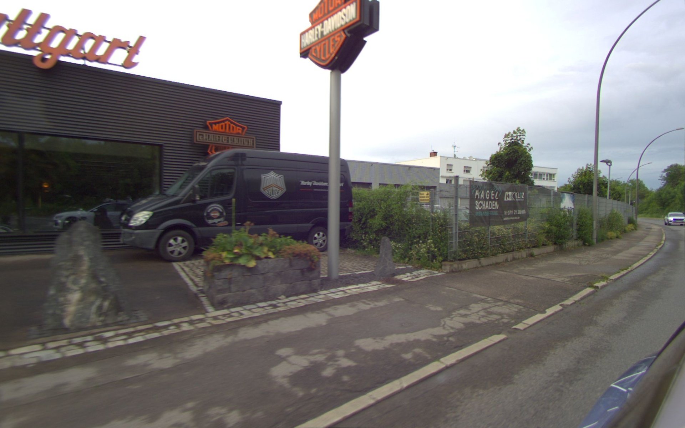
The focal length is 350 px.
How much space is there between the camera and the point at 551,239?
11.4 meters

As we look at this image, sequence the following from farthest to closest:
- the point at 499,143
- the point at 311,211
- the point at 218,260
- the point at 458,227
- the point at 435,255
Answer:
the point at 499,143
the point at 311,211
the point at 435,255
the point at 458,227
the point at 218,260

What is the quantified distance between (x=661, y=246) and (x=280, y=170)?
16606 millimetres

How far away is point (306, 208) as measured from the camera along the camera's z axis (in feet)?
31.0

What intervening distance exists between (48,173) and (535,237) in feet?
93.7

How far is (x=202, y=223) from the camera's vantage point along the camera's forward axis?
7958 mm

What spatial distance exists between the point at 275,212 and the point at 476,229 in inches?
197

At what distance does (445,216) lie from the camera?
8.30 metres

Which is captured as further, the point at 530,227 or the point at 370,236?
the point at 530,227

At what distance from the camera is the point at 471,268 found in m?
8.16

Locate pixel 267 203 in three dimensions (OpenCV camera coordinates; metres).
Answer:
(-1.75, -0.14, 8.83)

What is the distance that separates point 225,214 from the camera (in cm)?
822

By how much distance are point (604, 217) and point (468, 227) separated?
14345 millimetres

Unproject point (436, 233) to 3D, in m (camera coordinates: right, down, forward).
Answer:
(2.35, 0.54, 8.44)

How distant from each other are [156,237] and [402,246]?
5805 millimetres

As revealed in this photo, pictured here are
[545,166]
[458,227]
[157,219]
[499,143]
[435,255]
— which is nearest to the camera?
[157,219]

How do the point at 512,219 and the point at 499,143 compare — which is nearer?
the point at 512,219

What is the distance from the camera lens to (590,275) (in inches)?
319

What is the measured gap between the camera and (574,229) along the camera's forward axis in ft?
43.1

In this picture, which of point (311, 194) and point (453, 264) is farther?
point (311, 194)

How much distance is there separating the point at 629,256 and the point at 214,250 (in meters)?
13.1

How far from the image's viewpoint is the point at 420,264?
8.13 meters

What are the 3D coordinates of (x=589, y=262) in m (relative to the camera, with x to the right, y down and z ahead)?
(7.15, 1.43, 10.06)
